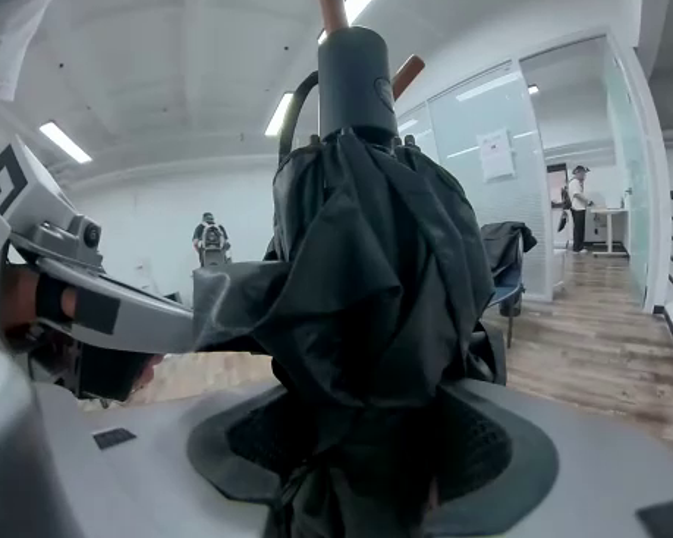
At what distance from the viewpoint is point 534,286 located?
174.5cm

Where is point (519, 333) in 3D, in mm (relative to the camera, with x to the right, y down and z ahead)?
(1427, 531, 1361)

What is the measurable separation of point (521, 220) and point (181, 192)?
5.566 metres

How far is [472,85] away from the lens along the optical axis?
1.702m

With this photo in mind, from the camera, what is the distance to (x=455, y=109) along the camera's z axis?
1.971 metres

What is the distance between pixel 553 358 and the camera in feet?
3.185

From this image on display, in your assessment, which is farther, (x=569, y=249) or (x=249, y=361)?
(x=569, y=249)

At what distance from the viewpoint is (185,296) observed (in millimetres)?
4168

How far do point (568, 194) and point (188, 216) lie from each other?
7.667 meters

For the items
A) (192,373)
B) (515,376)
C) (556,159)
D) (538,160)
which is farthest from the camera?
(556,159)

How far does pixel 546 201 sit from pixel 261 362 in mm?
3130

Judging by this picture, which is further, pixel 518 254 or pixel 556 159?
pixel 556 159

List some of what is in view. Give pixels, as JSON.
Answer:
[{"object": "folded black umbrella", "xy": [365, 267]}]

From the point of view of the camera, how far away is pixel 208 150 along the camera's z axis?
3.915 m

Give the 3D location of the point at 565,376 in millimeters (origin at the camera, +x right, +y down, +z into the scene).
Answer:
(1290, 648, 805)

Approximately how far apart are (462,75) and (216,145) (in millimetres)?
4446

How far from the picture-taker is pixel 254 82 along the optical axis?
3.105m

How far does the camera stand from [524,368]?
3.328 feet
